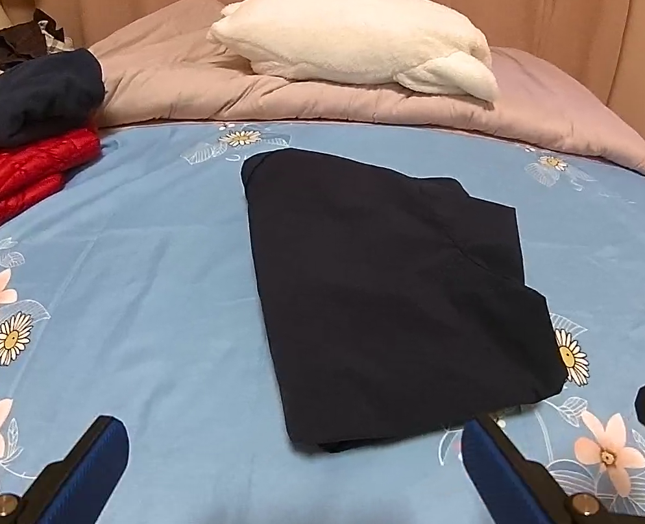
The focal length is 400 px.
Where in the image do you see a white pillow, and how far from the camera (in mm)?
(357, 45), 553 mm

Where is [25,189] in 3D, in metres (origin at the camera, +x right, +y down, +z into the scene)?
(-0.395, -0.113, 0.422)

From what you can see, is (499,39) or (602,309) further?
(499,39)

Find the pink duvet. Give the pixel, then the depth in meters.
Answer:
(526, 109), 0.659 meters

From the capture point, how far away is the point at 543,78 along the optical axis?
2.788 feet

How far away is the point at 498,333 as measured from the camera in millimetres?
257

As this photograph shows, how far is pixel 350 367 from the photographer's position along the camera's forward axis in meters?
0.241

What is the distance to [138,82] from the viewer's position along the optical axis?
1.939 ft

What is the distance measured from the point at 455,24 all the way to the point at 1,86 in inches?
28.67

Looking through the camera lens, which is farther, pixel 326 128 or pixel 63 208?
pixel 326 128

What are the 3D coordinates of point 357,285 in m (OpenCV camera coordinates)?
(0.025, 0.016, 0.284)

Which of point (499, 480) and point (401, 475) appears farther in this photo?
point (401, 475)

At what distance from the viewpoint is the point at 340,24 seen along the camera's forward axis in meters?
0.549

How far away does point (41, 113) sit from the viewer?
408 mm

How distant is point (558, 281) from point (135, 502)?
0.442 metres

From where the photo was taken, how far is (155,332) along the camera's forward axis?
304 millimetres

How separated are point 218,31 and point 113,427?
65.6cm

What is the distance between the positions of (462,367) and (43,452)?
30.5 cm

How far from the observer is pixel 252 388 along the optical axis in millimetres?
271
